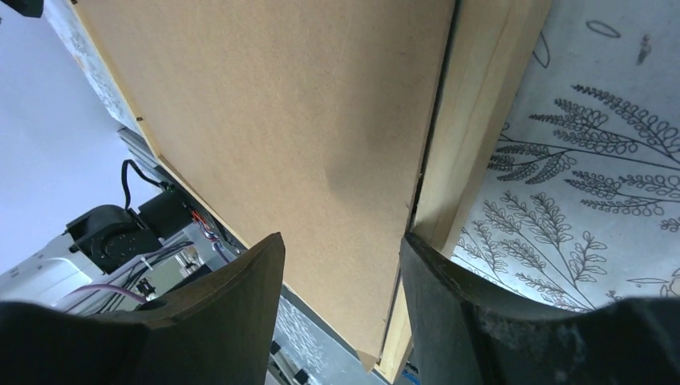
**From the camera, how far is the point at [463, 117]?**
10.3 cm.

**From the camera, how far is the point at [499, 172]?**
11.6 cm.

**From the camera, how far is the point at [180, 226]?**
51.9 cm.

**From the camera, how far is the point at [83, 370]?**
4.1 cm.

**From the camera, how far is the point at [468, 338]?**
6.9 cm.

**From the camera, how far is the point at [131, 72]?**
32.6 cm.

